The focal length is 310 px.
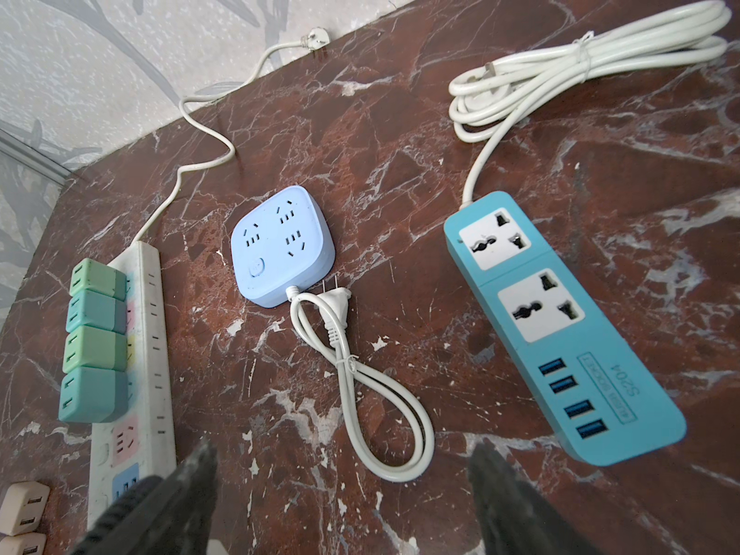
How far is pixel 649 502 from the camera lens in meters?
0.177

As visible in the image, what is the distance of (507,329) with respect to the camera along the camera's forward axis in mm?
199

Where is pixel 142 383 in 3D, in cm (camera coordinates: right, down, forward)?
(-22.7, 9.9, 29.0)

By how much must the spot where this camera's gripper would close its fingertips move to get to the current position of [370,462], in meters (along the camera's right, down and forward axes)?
(0.010, 0.066, 0.119)

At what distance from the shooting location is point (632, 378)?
0.172 metres

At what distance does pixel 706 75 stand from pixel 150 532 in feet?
1.253

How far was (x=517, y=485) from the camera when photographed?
7.7cm

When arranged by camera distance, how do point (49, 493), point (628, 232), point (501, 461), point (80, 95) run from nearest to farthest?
point (501, 461) → point (628, 232) → point (49, 493) → point (80, 95)

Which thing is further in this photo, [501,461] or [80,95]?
[80,95]

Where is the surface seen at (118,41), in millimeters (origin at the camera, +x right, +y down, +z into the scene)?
(-386, -339, 445)

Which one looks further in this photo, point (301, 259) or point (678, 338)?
point (301, 259)

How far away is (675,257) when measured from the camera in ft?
0.697

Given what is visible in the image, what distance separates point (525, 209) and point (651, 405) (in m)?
0.139

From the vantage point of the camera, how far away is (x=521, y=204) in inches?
10.11

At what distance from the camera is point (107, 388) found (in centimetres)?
27.4

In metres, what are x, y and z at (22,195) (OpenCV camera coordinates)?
(-0.746, -0.166, 0.599)

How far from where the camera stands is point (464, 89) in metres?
0.265

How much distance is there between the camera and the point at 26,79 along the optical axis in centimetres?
48.3

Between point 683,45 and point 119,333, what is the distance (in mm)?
535

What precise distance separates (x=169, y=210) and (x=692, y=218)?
1.777ft

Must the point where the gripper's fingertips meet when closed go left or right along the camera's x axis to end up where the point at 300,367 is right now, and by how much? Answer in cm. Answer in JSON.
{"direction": "left", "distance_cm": 5.2}

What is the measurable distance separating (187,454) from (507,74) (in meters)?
0.416

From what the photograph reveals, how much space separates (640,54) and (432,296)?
0.219 meters

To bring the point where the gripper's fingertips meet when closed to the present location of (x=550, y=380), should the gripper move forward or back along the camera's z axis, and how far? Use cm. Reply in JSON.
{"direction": "forward", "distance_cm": 9.0}

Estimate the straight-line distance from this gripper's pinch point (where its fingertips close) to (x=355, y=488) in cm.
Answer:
15.7

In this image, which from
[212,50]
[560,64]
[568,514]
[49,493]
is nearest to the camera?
[568,514]

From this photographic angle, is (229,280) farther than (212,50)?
No
